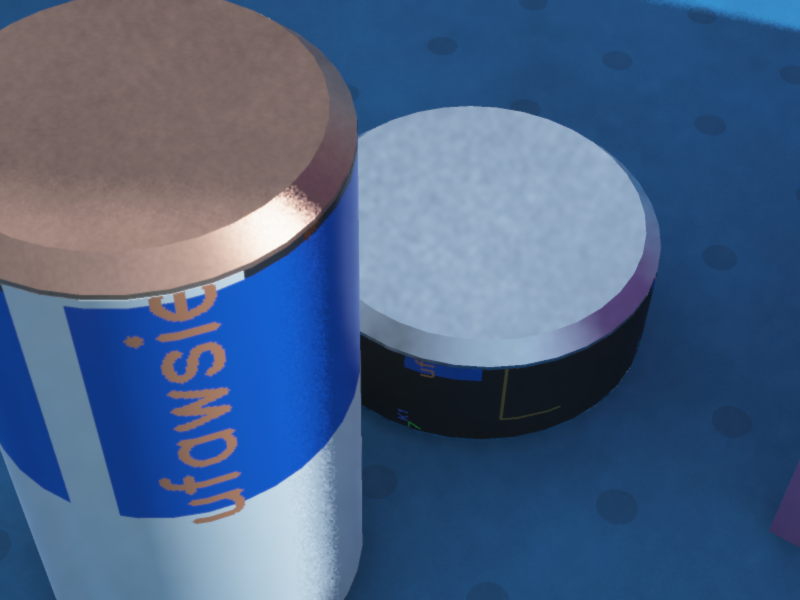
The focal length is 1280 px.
Checking: how far is the can located at <496, 272> from my camera right now (cm)? Answer in a sentence.
Relative to the camera, the can located at <496, 272> sits at a depth of 28.4 centimetres.
Measured from the camera, is point <236, 110> farther than point <793, 477>? Yes or no?
no
Under 10 centimetres from the camera, point <451, 404>? Yes or no?
no
Please estimate how far the can located at <496, 272> lies from point <188, 261>. [cm] Answer in a sentence.
The straight-line distance between the can located at <496, 272> and point <188, 261> is 12.6 centimetres.
How far is point <642, 28> from where the picture was taken (cm)? Answer in a sentence.
The picture puts point <642, 28> at a depth of 40.3 centimetres.
does the camera sit more than 9 centimetres from point <188, 261>
Yes or no?
yes
Measure how far point <11, 428> and point <451, 404> are from each other. [cm] Tell me briefly.
Straight-line distance, point <11, 428> to point <451, 404>: 10.8 centimetres.
Estimate how far from the lens point <38, 4> is. [cm] Answer in a sentence.
The distance between the lens and point <38, 4> is 40.7 centimetres.
